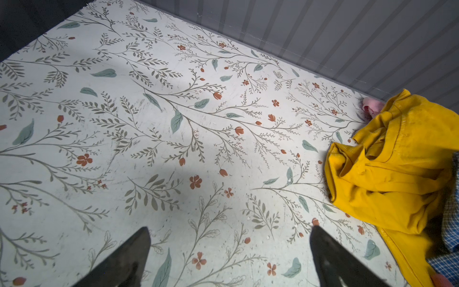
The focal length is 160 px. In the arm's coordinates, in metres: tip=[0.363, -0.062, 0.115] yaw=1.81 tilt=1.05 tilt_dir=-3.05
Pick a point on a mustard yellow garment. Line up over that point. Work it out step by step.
Mustard yellow garment: at (389, 175)
Going straight down, the gripper lands at: (204, 244)
Gap right in the picture ≈ 0.306 m
Gap up in the picture ≈ 0.094 m
Picture right, in the arm's axes = (cos(yaw), sin(yaw)) = (cos(1.81), sin(1.81)) = (-0.237, 0.972)
Picture up, in the arm's axes = (-sin(yaw), cos(yaw)) = (-0.972, -0.237)
Move = gap right × picture right + gap up × picture up = 0.306 × (-0.237, 0.972) + 0.094 × (-0.972, -0.237) = (-0.164, 0.275) m
New position = tip + move = (0.363, -0.062) + (-0.164, 0.275) = (0.199, 0.213) m
Distance to move = √((-0.164)² + 0.275²) = 0.320 m
Lined up before moving (within 0.02 m)? 0.320 ≥ 0.02, so no
